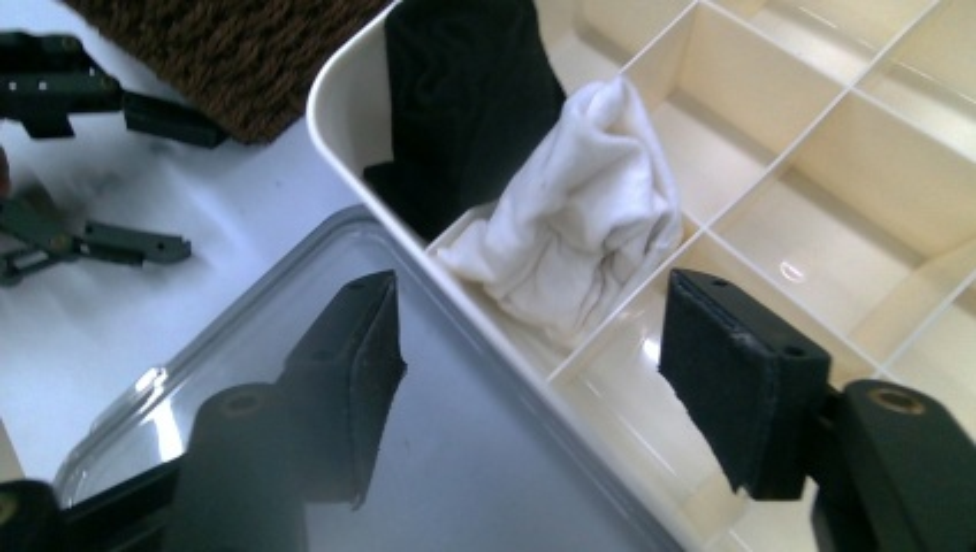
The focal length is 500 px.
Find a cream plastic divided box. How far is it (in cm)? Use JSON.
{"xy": [809, 95], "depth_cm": 16.2}
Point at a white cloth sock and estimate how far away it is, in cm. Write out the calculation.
Pixel: (578, 235)
Endpoints: (525, 163), (651, 270)
Span in pixels = √((651 − 525)² + (270 − 163)²) = 165 px
Real span ≈ 4.9 cm
Depth = focal length × real span ÷ span in pixels = 500 × 4.9 ÷ 165 = 14.8 cm
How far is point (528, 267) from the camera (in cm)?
16.7
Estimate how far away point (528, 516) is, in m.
0.181
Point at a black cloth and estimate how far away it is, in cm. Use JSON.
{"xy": [475, 90], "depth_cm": 14.9}
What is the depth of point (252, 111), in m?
0.232
